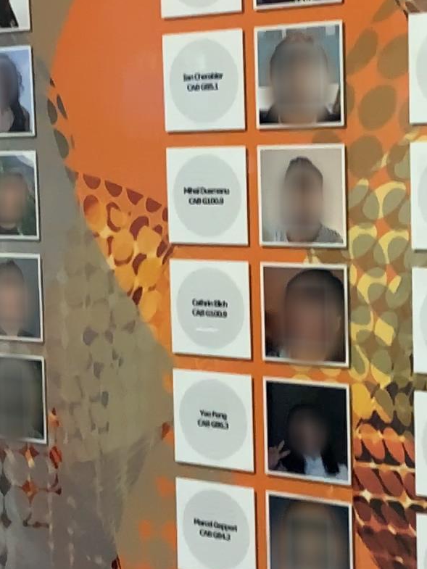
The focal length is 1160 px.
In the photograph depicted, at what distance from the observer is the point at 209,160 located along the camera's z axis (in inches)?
35.1

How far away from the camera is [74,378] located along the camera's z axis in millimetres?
995

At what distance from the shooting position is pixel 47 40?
97cm

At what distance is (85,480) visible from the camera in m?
1.00

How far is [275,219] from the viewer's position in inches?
34.1

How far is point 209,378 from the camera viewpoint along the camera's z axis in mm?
914

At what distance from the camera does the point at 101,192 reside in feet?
3.13

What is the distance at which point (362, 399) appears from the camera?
0.84 m

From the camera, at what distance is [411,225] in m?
0.80
